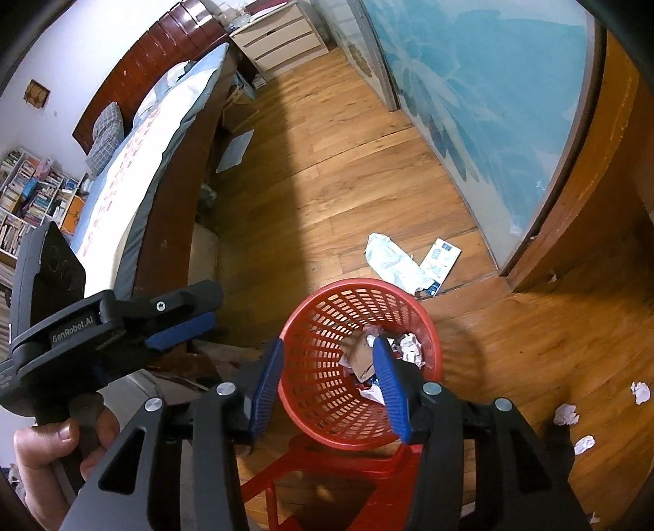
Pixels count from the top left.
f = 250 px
The bed at (162, 135) and the spot at (473, 130) sit about 740 mm from each other.
From the lens, the bed at (162, 135) is about 509 mm away.
From the white plastic wrapper at (389, 257) to the printed packet at (441, 259) it is 138 mm.
Along the camera's viewing axis, the red stool at (327, 469) is 413 mm out.
The direct distance between the spot at (402, 472) and the red stool at (327, 469) works out to 165 mm.
